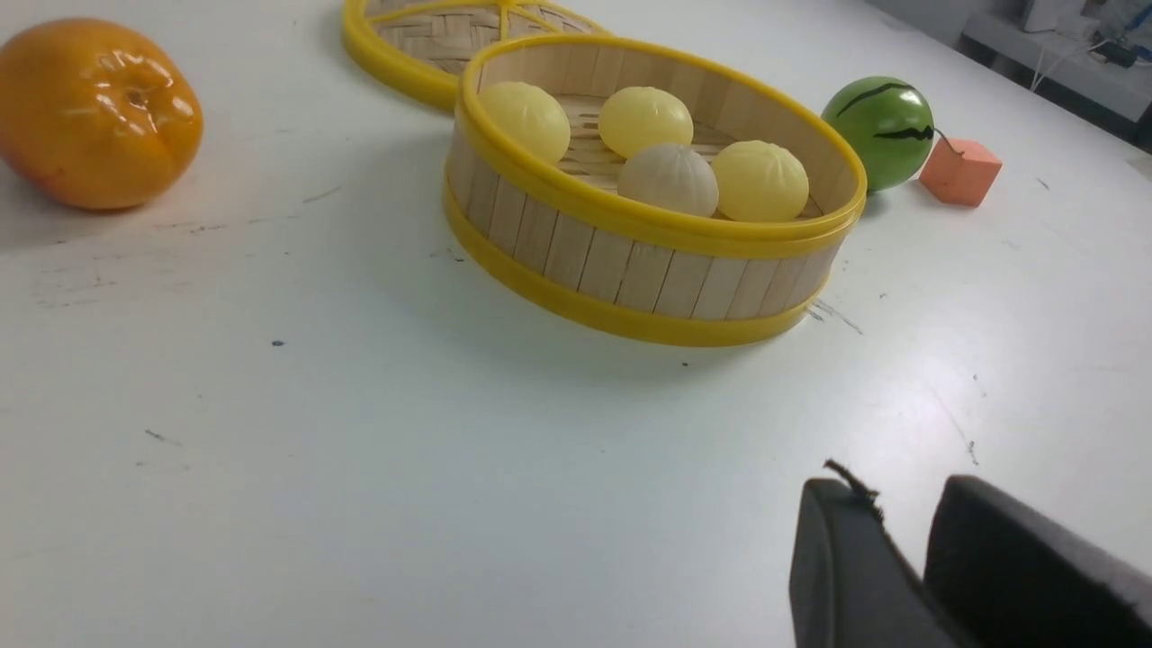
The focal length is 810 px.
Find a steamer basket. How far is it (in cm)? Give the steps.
Position in the image: (670, 277)
Opposite edges: (453, 137), (838, 247)
Size in pixels = sqrt((838 - 453)**2 + (247 - 137)**2) = 400 px
Actual size ~ 19.6 cm
Distance = focal length * actual size / size in pixels = 810 * 19.6 / 400 = 39.7 cm
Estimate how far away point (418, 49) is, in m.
0.54
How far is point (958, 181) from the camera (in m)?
0.59
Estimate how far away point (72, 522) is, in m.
0.25
